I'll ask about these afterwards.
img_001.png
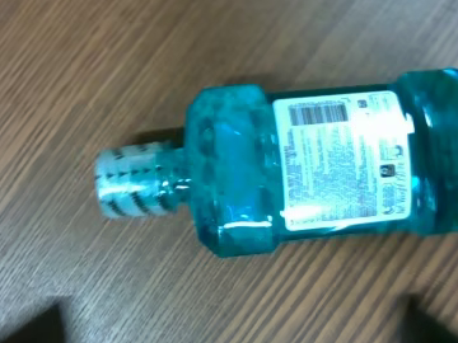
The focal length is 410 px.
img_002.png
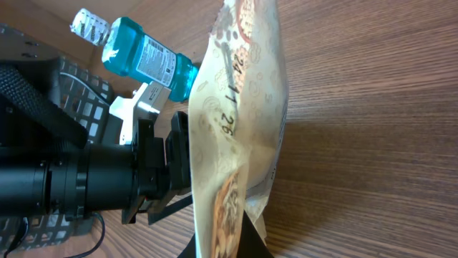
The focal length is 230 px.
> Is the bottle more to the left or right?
Left.
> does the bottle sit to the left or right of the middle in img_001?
Right.
